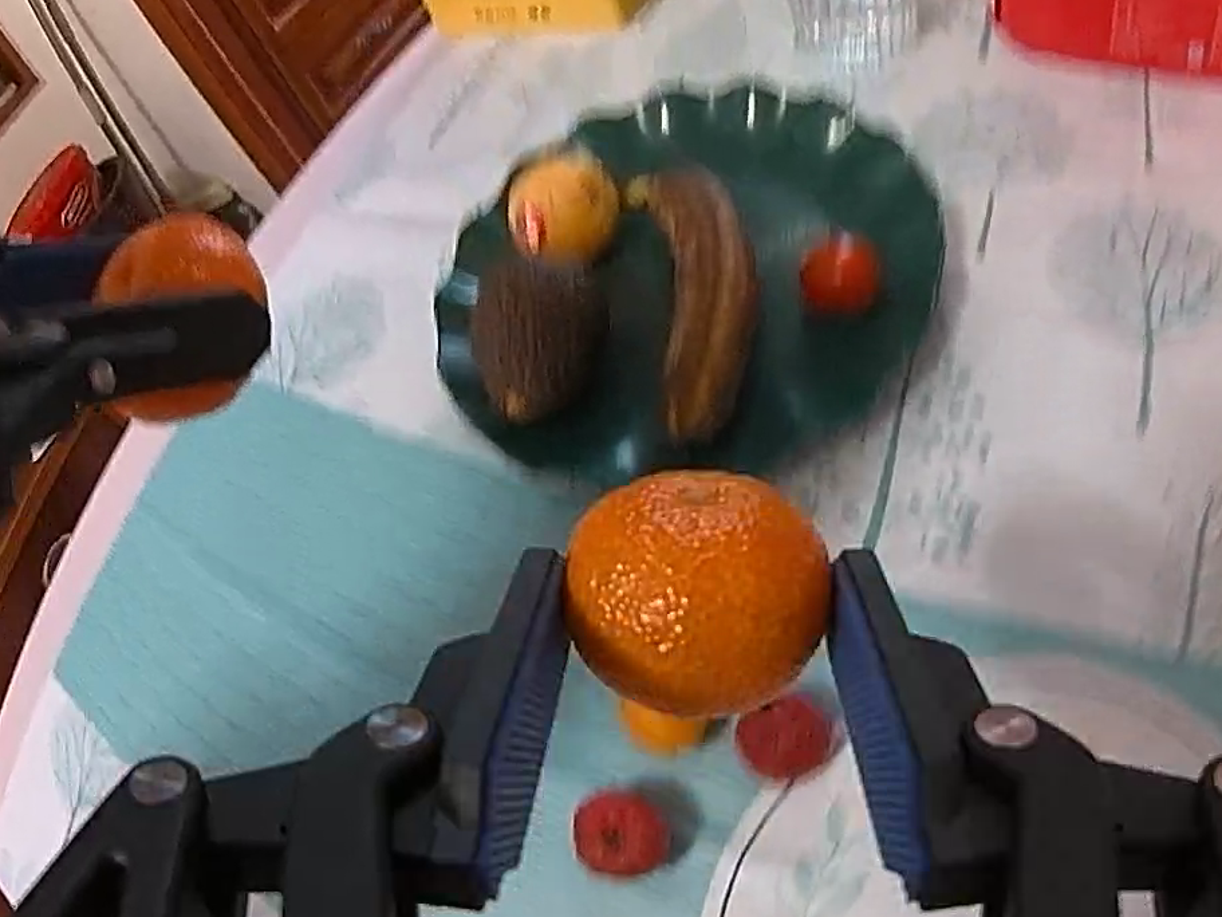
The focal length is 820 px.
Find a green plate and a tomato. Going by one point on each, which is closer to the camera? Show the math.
Green plate: pixel (801, 169), depth ≈ 40.6 cm
Tomato: pixel (839, 278), depth ≈ 33.6 cm
Compare the depths: 33.6 < 40.6
Closer to the camera: tomato
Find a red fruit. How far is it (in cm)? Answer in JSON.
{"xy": [623, 834], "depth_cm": 23.5}
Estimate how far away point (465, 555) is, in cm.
33.8
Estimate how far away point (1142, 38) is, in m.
0.382
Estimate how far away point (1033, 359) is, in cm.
32.6
